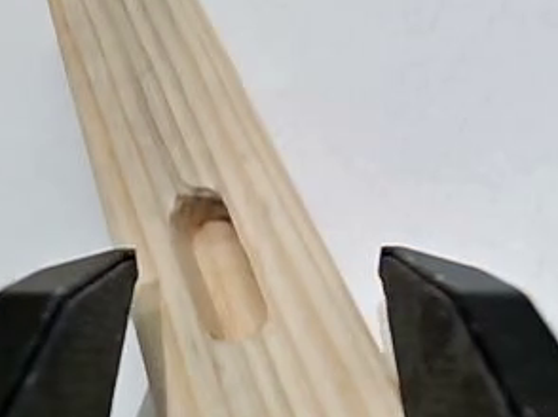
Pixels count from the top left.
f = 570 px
<question>The surface at (150, 353) and the surface at (522, 351): distance in centimeters? Answer in JSON.</question>
<answer>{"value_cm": 6.7}</answer>
<question>In this image, is the surface at (150, 353) over 20cm away from the camera? Answer in JSON.</question>
<answer>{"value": false}</answer>
<question>closer to camera: the surface at (450, 353) or the surface at (278, 95)? Answer in JSON.</question>
<answer>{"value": "surface at (450, 353)"}</answer>
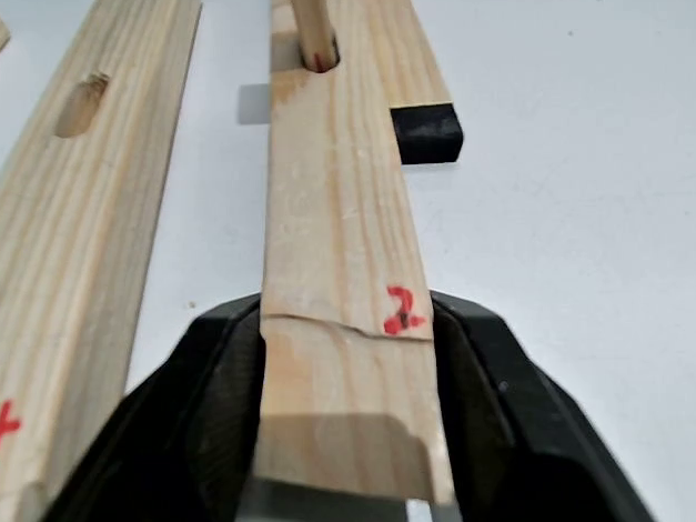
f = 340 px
<question>The surface at (686, 378) and the surface at (389, 223): distance in centimeters? Answer in JSON.</question>
<answer>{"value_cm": 9.5}</answer>
<question>In this image, is the surface at (221, 262) over 9.3cm away from the camera? Answer in JSON.</question>
<answer>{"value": true}</answer>
<question>closer to camera: the surface at (389, 223) or the surface at (490, 181)? Answer in JSON.</question>
<answer>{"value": "surface at (389, 223)"}</answer>
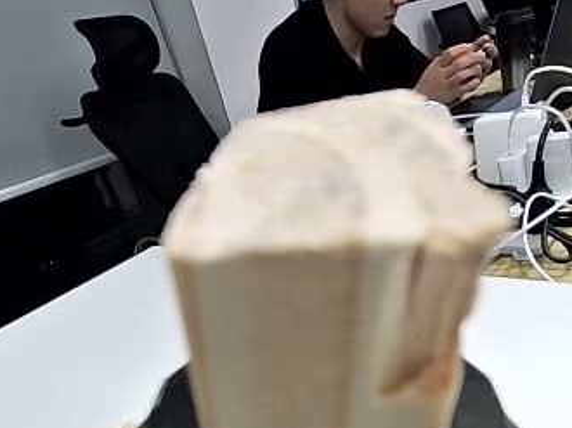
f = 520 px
<question>The surface at (456, 137) and the surface at (309, 343): distance in centimeters? Answer in JSON.</question>
<answer>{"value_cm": 3.1}</answer>
<question>In this image, is the surface at (309, 343) over 3.3cm away from the camera? Answer in JSON.</question>
<answer>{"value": true}</answer>
<question>closer to camera: the surface at (541, 196) or the surface at (423, 125)? Answer in JSON.</question>
<answer>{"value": "surface at (423, 125)"}</answer>
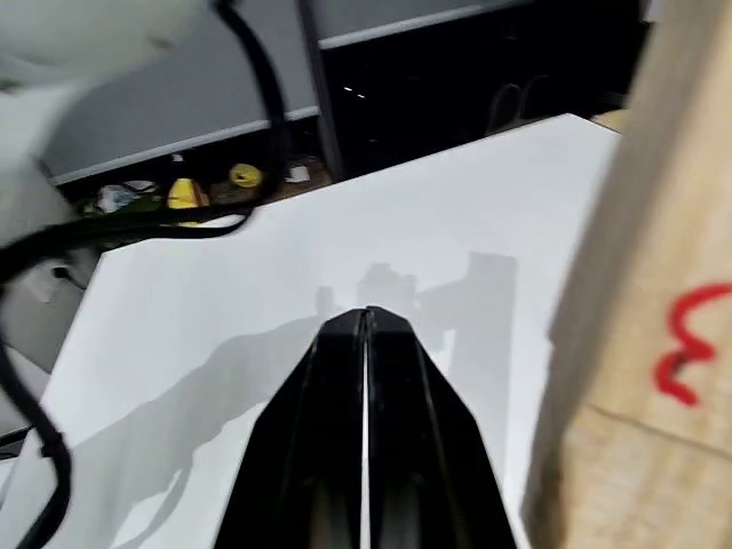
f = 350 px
<question>The surface at (175, 383) and the surface at (530, 269): distance in centimeters? Answer in JSON.</question>
<answer>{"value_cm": 33.5}</answer>
<question>In this image, is the surface at (62, 360) over 20cm away from the camera? Answer in JSON.</question>
<answer>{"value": true}</answer>
<question>closer to camera: the surface at (49, 64) or the surface at (710, 397)? Answer in JSON.</question>
<answer>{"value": "surface at (710, 397)"}</answer>
